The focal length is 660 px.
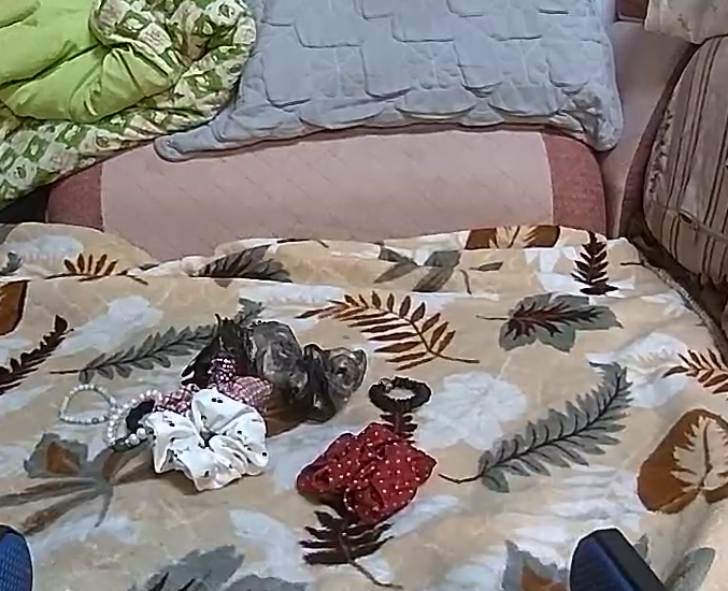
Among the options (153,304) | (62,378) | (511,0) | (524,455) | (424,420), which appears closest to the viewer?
(524,455)

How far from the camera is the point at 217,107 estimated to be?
33.88 inches

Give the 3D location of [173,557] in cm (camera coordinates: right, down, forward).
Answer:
(-11.7, 16.3, 37.6)

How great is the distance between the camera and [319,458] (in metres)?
0.49

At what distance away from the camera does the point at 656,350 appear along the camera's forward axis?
640mm

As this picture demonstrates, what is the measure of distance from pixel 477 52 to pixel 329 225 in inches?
13.01

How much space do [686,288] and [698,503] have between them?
45.5 centimetres

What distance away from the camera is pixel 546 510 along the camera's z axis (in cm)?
43.3

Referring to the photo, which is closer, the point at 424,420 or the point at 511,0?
the point at 424,420

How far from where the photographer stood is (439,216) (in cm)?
89.1

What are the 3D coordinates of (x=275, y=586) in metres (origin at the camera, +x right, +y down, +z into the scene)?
(-0.052, 0.177, 0.373)

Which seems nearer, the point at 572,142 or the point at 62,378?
the point at 62,378

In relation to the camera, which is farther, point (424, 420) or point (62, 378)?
point (62, 378)

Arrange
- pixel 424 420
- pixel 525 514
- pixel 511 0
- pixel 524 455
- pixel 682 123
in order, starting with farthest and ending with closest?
pixel 511 0
pixel 682 123
pixel 424 420
pixel 524 455
pixel 525 514

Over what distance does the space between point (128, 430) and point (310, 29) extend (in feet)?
1.99

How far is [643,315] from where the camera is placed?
0.72m

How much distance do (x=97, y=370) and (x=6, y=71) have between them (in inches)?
20.26

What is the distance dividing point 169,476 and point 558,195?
2.234 ft

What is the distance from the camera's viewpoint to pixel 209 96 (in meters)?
0.85

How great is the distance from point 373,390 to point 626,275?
435 mm

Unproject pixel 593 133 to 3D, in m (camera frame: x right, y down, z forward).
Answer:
(0.344, -0.244, 0.928)

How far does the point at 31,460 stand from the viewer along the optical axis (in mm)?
481

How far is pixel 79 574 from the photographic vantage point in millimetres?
352
